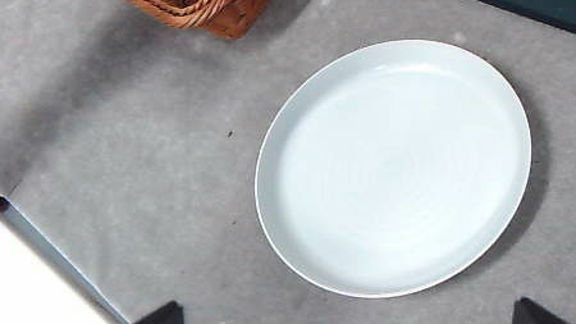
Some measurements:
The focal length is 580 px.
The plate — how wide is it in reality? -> Looks like 7.3 inches.
